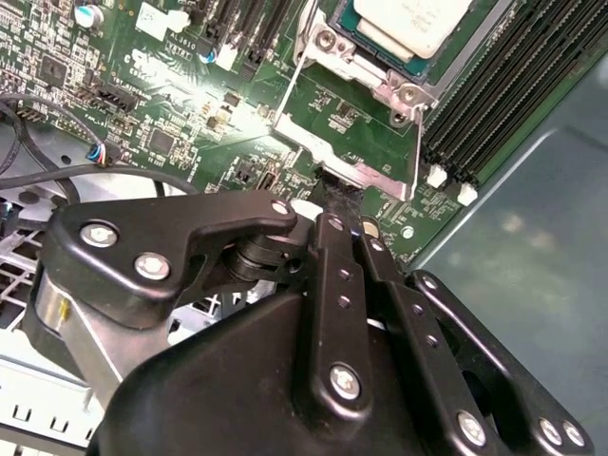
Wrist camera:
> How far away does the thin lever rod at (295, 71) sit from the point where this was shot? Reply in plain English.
Looks like 17.5 centimeters.
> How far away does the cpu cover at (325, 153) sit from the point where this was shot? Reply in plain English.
Looks like 18.7 centimeters.
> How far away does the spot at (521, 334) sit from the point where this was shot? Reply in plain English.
Looks like 16.7 centimeters.
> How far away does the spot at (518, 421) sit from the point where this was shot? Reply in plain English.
Looks like 8.3 centimeters.
